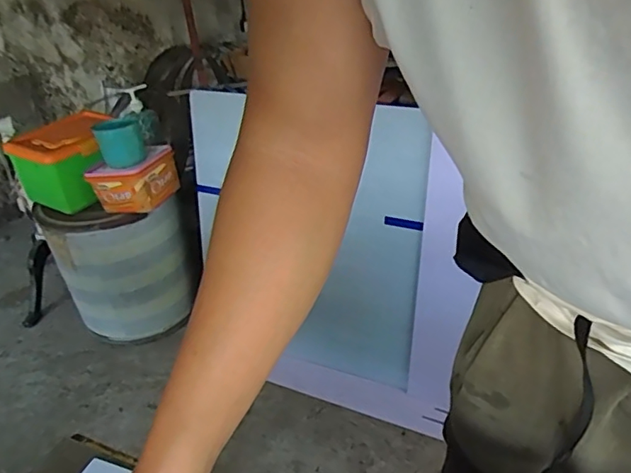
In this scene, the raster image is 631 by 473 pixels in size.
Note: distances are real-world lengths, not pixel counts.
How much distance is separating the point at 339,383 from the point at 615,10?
1.304 metres

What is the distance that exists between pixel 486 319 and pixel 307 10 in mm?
340

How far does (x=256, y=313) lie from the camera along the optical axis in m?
0.361

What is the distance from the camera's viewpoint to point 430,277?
130.4 centimetres

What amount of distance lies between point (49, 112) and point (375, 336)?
1852 mm

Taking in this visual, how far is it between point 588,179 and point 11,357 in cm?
183.5

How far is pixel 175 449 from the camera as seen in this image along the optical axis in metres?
0.328

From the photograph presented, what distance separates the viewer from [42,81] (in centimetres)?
237.1

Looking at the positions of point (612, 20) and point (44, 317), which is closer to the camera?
point (612, 20)

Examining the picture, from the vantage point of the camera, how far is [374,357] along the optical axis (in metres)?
1.446

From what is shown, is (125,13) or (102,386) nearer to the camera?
(102,386)

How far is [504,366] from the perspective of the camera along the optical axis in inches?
19.06

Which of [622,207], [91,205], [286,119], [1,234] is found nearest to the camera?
[622,207]

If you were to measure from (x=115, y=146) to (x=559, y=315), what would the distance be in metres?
1.226

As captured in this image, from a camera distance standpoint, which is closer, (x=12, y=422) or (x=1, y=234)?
(x=12, y=422)

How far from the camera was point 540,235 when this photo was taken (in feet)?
1.066

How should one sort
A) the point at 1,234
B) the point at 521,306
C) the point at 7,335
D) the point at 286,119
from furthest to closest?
the point at 1,234, the point at 7,335, the point at 521,306, the point at 286,119

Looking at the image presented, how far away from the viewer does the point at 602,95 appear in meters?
0.230

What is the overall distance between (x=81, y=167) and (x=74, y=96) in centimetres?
101.5

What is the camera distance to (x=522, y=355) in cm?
46.9

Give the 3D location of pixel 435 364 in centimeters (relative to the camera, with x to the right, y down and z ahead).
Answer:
(30.4, 32.2, 133.0)

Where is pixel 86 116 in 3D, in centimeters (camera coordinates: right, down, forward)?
(-70.1, -36.8, 165.3)

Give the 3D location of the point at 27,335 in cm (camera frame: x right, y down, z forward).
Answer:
(-94.1, 32.6, 177.6)
